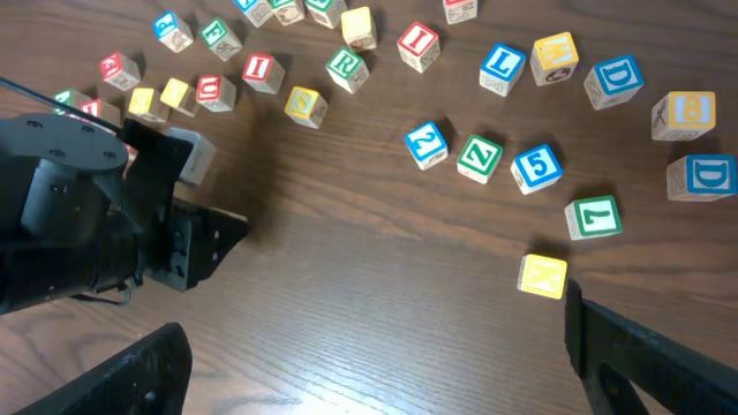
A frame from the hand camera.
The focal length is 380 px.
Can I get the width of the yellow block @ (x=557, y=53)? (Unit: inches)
roughly 1.2 in

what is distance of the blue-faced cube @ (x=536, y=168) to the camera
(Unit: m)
I'd say 0.312 m.

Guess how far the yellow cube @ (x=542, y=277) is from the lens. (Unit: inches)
Around 11.7 in.

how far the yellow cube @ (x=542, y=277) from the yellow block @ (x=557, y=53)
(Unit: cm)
The distance is about 19.4 cm.

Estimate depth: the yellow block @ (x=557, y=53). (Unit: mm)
The depth is 326 mm.

